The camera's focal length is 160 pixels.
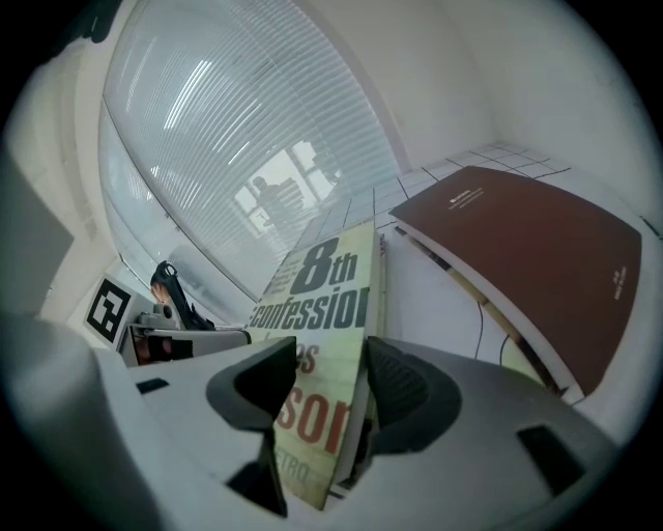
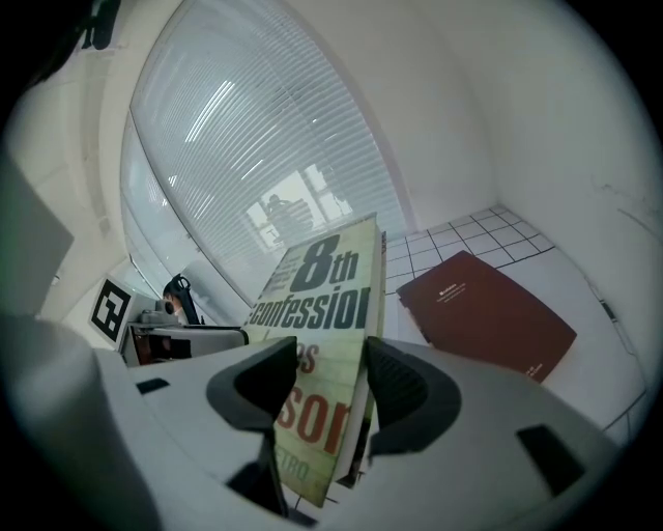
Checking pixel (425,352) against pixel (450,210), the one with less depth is pixel (425,352).
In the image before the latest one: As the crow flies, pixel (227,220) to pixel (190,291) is 1382 mm.
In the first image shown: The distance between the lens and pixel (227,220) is 608 mm.
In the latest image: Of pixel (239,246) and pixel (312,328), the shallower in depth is pixel (312,328).
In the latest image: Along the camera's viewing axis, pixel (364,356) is 86 mm out.
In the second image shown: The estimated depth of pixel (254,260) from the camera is 742 mm.
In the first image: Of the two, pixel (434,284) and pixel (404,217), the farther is pixel (404,217).
